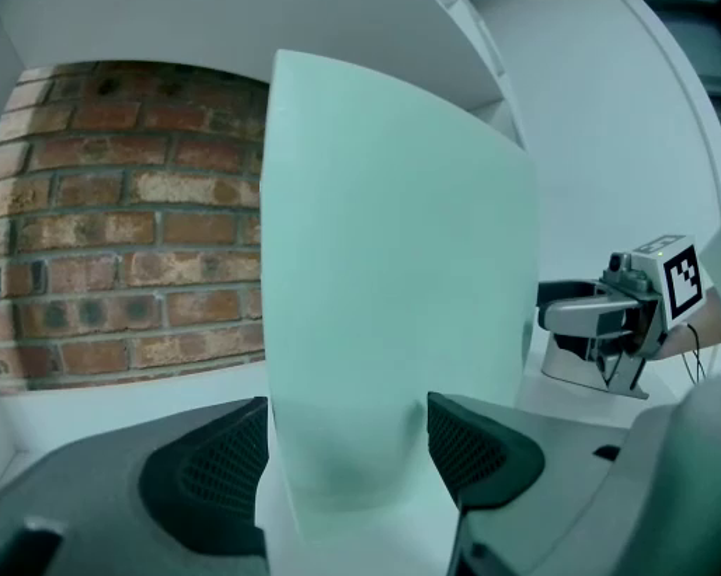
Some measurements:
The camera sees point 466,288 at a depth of 4.2 in.
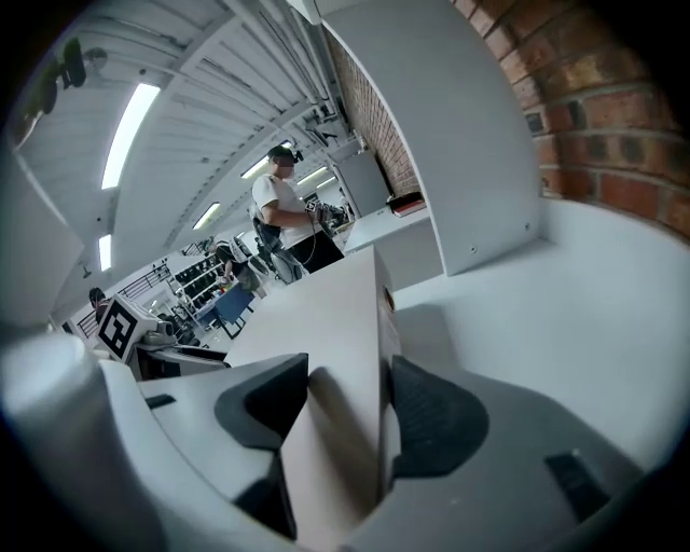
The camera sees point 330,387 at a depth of 3.5 in.
